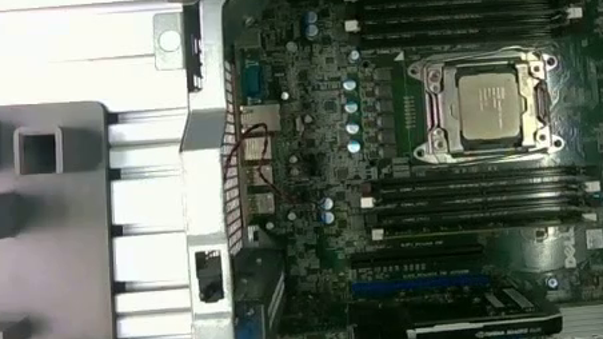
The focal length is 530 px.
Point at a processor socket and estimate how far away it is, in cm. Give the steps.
Position in the image: (487, 106)
Edges: (426, 110), (548, 102)
Span in pixels = √((548 − 426)² + (110 − 102)²) = 122 px
Physical span ≈ 8.3 cm
Distance from the camera = focal length × physical span ÷ span in pixels = 530 × 8.3 ÷ 122 = 36.1 cm
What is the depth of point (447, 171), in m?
0.357
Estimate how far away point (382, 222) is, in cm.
35.1
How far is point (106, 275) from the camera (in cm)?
36.4
